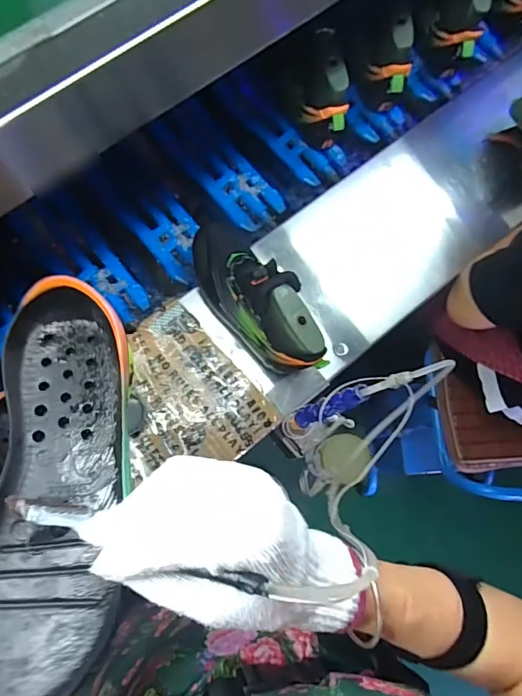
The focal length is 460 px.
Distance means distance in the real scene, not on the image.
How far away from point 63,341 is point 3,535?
139mm

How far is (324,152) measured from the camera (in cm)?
81.7

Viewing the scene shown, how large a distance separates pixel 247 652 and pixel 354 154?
100.7cm

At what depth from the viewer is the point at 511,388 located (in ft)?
2.733

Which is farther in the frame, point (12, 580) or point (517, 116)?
point (517, 116)

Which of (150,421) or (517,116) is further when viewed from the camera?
(517,116)

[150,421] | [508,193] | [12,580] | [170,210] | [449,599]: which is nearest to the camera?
[12,580]

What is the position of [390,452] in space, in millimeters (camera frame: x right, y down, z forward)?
(356, 298, 1291)

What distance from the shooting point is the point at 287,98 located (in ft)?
2.699

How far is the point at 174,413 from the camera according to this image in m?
0.641

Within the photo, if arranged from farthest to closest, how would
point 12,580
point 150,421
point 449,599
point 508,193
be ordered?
point 508,193 → point 150,421 → point 449,599 → point 12,580

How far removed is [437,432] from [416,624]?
2.356ft

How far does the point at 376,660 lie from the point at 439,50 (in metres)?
0.930

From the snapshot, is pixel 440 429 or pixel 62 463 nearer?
pixel 62 463

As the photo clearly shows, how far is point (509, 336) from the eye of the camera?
2.560 ft

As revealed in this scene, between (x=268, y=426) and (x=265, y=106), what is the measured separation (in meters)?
0.562

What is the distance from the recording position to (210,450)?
2.083ft

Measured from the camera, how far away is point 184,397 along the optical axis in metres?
0.649

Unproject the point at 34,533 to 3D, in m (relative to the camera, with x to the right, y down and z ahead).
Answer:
(-0.150, 0.122, 0.282)

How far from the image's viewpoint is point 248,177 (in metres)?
0.795

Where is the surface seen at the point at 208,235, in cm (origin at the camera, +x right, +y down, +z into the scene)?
(-8.0, -16.0, 67.5)

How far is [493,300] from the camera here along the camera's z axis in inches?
30.39

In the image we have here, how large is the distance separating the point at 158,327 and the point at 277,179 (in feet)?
1.706
